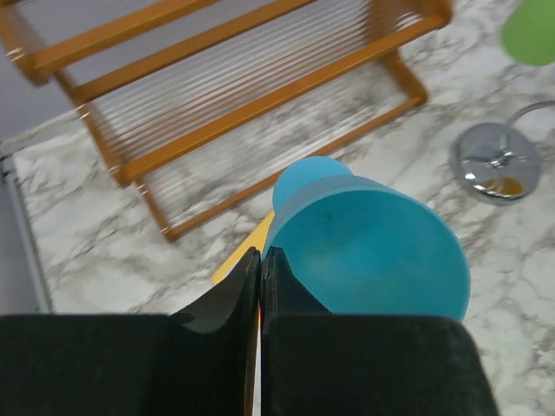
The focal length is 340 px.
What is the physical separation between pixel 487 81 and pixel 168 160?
1.962 feet

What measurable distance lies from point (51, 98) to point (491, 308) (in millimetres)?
765

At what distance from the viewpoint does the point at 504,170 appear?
21.70 inches

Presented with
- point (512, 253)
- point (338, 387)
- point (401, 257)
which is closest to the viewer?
point (338, 387)

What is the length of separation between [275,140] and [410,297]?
1.468ft

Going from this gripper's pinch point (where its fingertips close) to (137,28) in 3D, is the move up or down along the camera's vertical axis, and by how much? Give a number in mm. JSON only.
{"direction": "up", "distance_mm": 172}

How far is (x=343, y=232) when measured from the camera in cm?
19.5

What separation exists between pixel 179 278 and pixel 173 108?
0.273 metres

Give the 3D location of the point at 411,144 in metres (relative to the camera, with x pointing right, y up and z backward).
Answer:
(0.225, 0.118, -0.583)

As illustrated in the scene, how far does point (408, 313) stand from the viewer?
0.164m

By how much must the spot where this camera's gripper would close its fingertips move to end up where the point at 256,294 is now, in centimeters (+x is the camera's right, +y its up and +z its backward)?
(0.1, -0.4, 5.7)

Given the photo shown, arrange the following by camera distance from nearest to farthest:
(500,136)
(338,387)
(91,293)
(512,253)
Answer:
(338,387) < (91,293) < (512,253) < (500,136)

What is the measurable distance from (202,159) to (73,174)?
21.1 centimetres

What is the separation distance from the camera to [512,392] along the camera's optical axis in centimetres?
47.0

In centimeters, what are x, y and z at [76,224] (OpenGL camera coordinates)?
(-31.7, -1.9, -52.4)

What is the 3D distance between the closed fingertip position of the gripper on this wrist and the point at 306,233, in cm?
5.1

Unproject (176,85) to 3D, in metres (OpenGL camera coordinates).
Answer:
(-0.165, 0.202, -0.536)

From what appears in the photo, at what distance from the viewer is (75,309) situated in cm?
48.7

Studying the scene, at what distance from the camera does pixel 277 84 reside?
60.2 centimetres

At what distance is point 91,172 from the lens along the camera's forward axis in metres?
0.551

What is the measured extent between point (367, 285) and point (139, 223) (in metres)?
0.436

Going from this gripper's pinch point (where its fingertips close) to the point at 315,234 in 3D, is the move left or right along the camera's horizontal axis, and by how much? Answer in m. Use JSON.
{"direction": "right", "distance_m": 0.027}

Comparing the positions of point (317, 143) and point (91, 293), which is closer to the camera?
point (91, 293)

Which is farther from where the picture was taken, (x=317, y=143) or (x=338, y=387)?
(x=317, y=143)

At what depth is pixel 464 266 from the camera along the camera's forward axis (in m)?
0.143

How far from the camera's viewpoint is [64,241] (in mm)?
516

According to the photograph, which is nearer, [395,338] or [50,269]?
[395,338]
